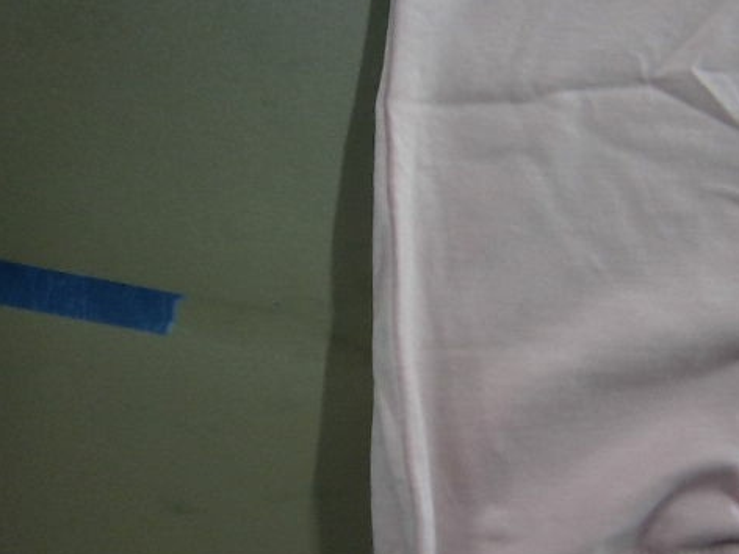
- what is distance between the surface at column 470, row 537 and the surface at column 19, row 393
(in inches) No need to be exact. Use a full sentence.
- The surface at column 19, row 393 lies at a distance from the surface at column 470, row 537 of about 4 in.
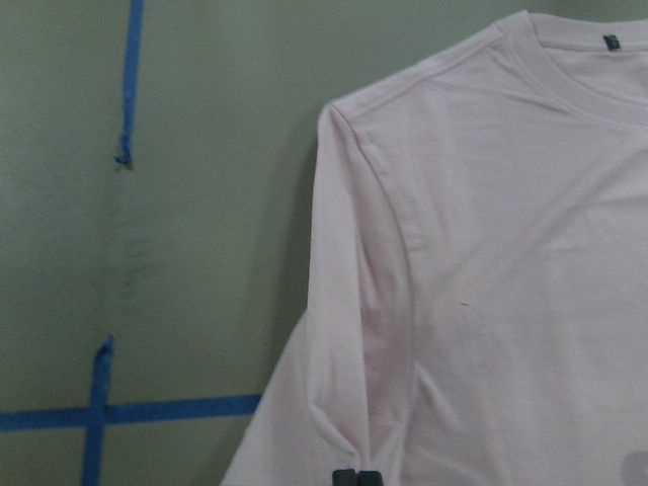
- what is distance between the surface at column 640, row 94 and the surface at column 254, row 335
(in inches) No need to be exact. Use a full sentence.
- The surface at column 254, row 335 lies at a distance from the surface at column 640, row 94 of about 10 in.
